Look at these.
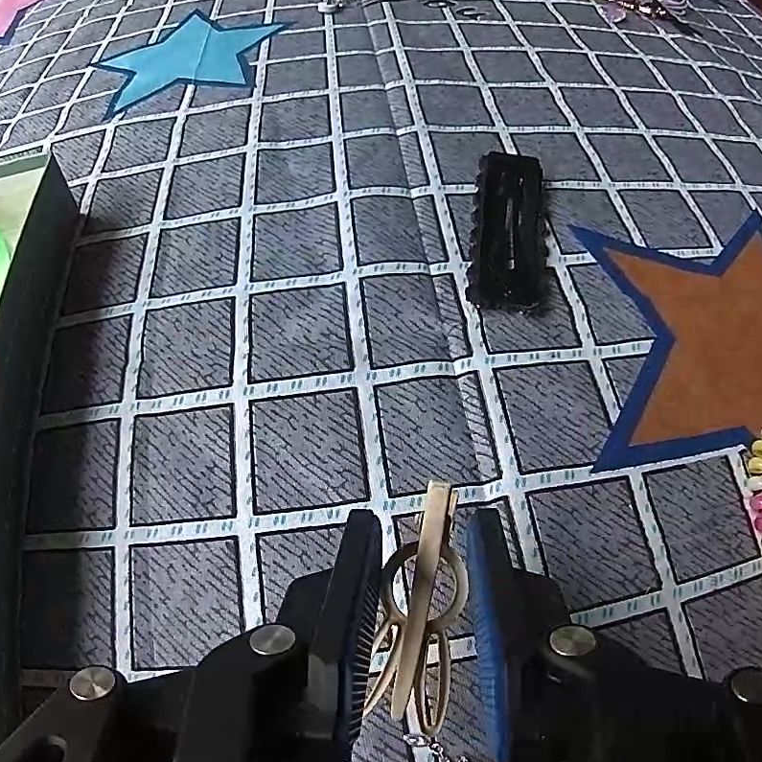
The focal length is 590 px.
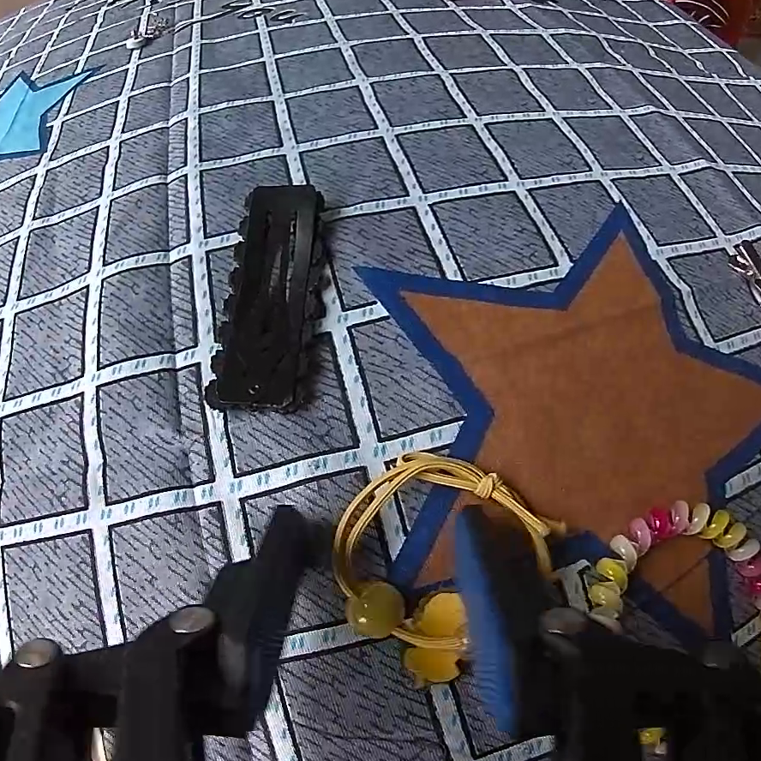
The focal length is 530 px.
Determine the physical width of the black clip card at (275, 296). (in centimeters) 3.0
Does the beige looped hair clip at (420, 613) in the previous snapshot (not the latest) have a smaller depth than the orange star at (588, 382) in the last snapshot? Yes
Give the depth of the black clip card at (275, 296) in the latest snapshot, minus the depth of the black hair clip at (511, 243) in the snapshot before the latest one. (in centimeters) -6.1
